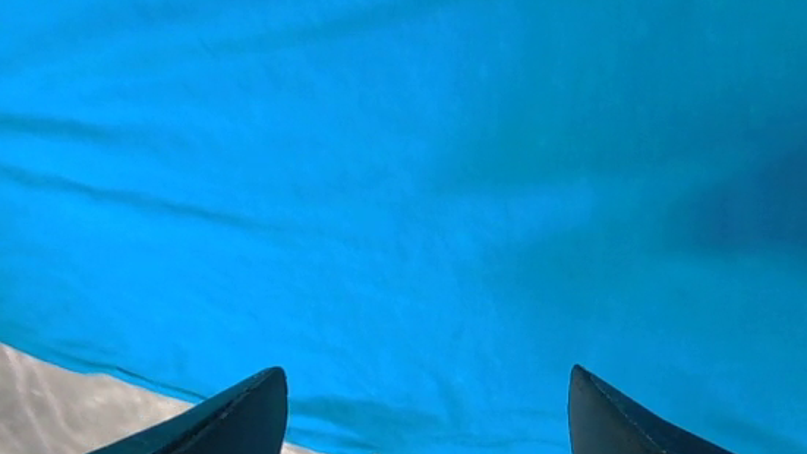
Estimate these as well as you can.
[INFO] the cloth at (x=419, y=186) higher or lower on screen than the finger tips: Higher.
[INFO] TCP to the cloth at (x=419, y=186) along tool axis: 3 in.
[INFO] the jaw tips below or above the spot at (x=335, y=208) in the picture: Below.
